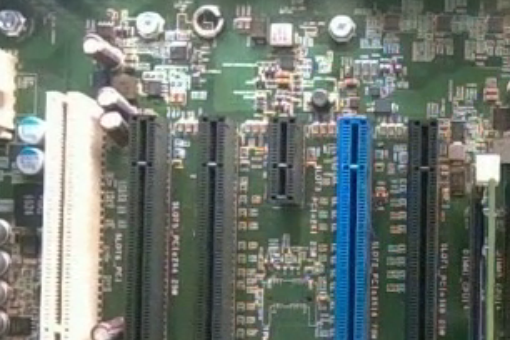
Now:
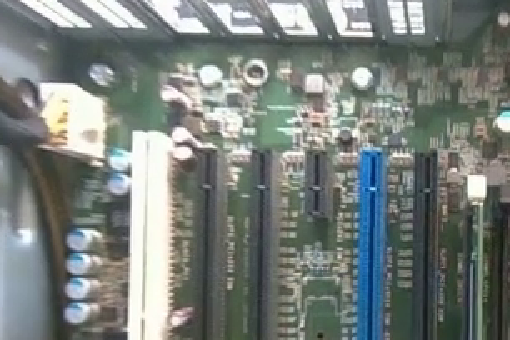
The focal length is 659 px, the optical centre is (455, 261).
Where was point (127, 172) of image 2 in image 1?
[40, 145]
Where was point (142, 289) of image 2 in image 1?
[57, 294]
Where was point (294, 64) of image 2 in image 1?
[255, 10]
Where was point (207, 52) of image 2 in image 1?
out of view
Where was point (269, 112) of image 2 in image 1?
[224, 70]
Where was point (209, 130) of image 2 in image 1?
[148, 94]
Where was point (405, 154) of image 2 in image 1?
[397, 123]
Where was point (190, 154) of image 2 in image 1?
[120, 121]
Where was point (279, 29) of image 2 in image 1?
out of view
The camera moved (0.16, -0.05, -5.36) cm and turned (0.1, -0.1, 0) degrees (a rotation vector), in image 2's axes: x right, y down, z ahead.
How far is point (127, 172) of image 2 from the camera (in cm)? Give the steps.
Match in image 1: (40, 145)
Lens distortion: too large to triangulate
Estimated depth ≈ 24.7 cm
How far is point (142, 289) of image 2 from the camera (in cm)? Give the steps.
Match in image 1: (57, 294)
Lens distortion: small
Without the rotation = (57, 294) rotated by (-0.1, 0.1, 0) degrees = (59, 295)
Disparity in x = 59 − 142 = -83 px
Pixels from centre = 59 − 455 = -396 px
Depth = (focal length × move right − pixels from centre × move ahead) ÷ disparity = (659 × 0.16 − (-396) × (-5.36)) ÷ (-83) = (105.44 − 2122.56) ÷ (-83) = -2017.12 ÷ (-83) = 24.3 cm
